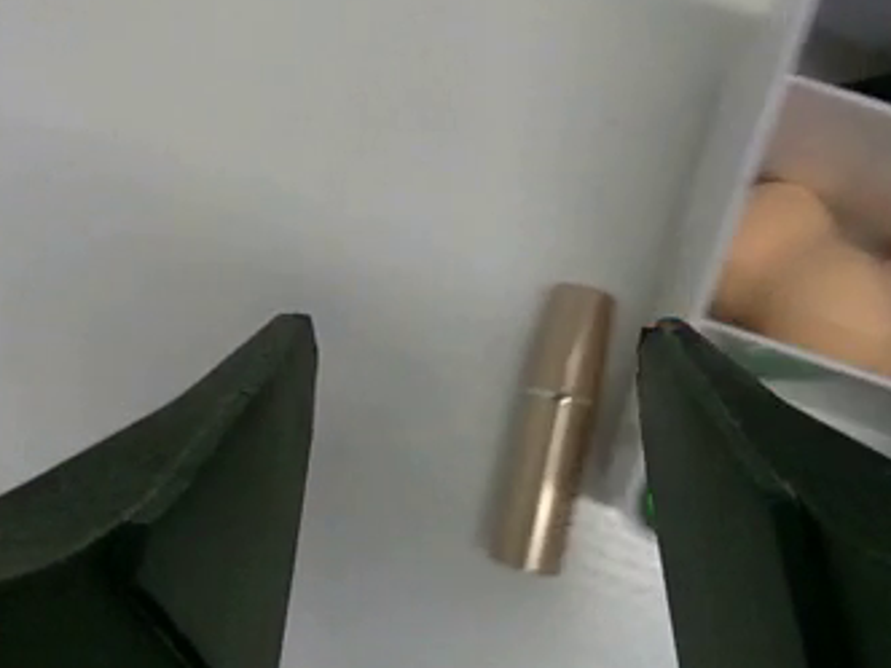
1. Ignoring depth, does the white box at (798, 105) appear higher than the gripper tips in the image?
yes
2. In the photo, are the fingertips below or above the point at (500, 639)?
above
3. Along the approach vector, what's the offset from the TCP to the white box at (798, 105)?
7.7 cm
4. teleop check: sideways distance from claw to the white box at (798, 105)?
6.8 cm right
